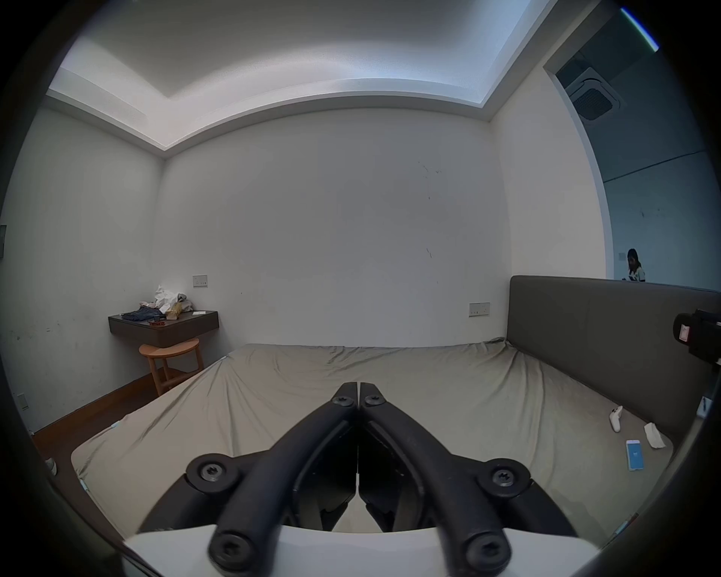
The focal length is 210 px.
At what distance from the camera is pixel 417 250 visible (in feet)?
4.530

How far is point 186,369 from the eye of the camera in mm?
1286

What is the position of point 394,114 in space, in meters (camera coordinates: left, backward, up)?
(-0.264, -1.311, 1.389)

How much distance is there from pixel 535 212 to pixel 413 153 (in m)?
0.945

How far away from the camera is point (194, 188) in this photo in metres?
1.408

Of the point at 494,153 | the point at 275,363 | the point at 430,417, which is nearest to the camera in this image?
the point at 430,417

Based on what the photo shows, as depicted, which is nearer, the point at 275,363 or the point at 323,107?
the point at 275,363

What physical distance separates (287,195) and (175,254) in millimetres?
1211

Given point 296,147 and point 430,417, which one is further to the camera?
point 296,147

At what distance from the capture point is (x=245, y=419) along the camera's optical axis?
62.1 cm

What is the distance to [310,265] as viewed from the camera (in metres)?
1.418

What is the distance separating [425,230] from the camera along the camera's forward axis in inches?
53.88

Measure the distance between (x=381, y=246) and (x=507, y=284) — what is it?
0.987m

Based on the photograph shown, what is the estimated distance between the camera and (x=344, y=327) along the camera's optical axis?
1436 millimetres

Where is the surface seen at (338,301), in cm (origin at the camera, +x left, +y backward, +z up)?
(14.7, -142.7, -8.2)

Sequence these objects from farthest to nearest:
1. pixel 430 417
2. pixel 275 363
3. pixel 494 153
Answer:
pixel 494 153
pixel 275 363
pixel 430 417

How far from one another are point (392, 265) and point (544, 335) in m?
1.070

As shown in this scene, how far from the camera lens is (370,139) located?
4.392ft

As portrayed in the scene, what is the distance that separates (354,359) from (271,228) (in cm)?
105.9

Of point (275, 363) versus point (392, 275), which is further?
point (392, 275)

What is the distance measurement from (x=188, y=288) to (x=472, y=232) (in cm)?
231.6

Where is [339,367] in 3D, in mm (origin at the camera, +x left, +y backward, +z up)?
(119, -1130, -432)

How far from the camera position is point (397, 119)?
131.4cm
